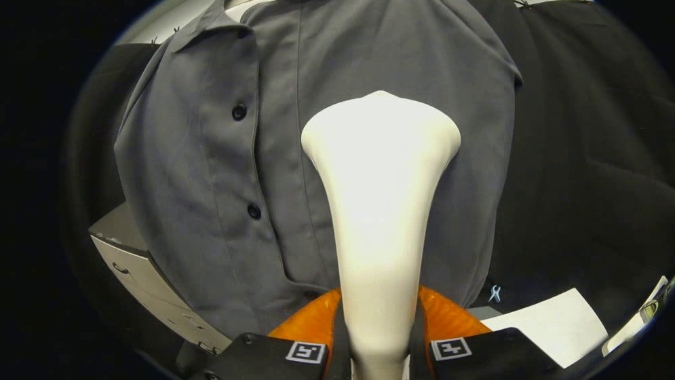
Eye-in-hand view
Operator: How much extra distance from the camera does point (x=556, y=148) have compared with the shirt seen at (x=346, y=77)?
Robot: 395mm behind.
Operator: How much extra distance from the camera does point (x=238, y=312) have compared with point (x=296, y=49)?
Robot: 75mm behind.
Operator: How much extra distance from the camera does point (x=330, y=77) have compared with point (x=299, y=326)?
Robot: 64mm behind.
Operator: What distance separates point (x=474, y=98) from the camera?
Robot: The camera is 128mm from point (x=474, y=98).
